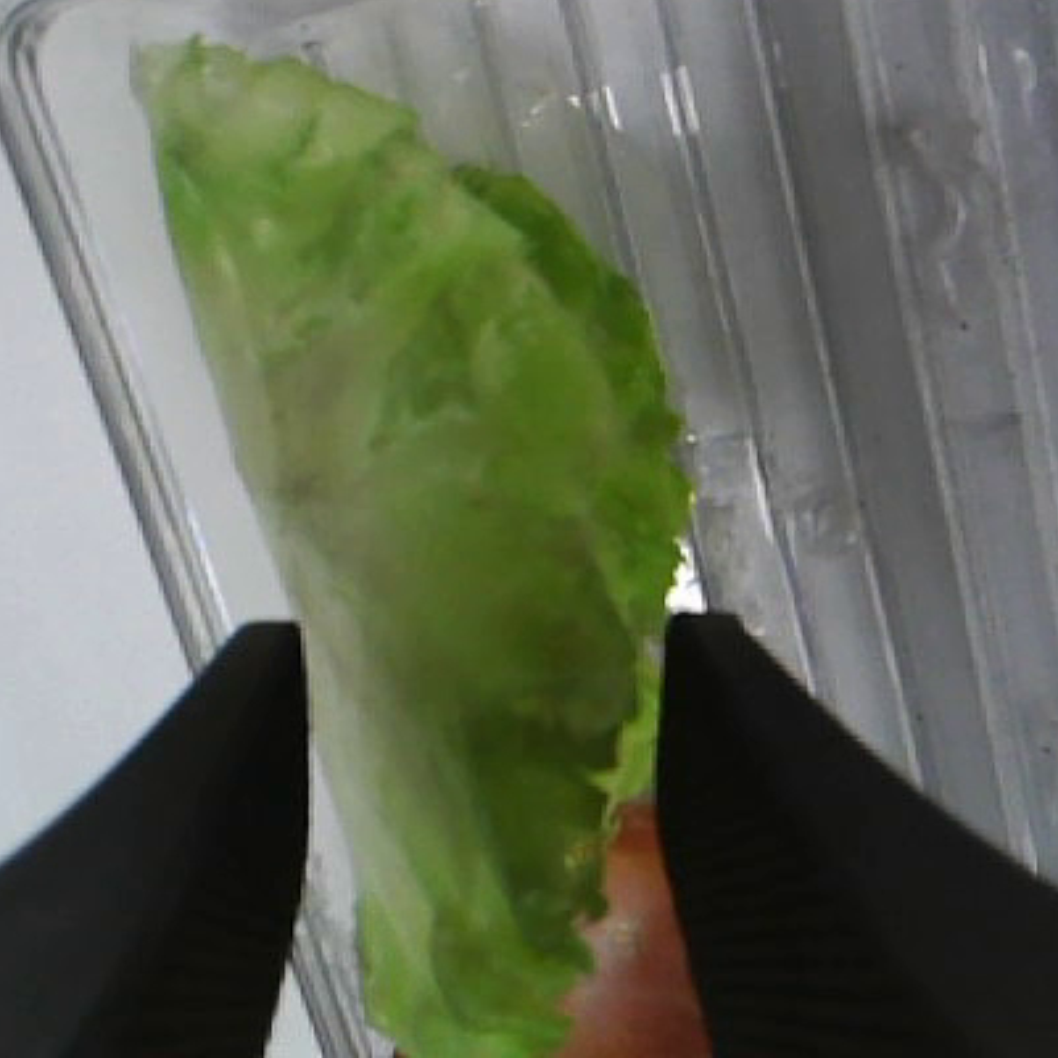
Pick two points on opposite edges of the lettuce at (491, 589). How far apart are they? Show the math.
Actual size ≈ 8.2 cm
Opposite edges: (364, 94), (588, 965)
Apparent size = √((588 - 364)² + (965 - 94)²) = 899 px
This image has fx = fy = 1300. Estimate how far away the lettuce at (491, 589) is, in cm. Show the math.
Distance from the camera = focal length · actual size / apparent size = 1300 · 8.2 / 899 = 11.9 cm
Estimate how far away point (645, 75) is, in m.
0.162
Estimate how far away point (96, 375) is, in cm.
18.6
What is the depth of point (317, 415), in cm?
12.6
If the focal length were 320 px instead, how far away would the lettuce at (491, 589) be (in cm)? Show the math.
Distance from the camera = focal length · actual size / apparent size = 320 · 8.2 / 899 = 2.9 cm
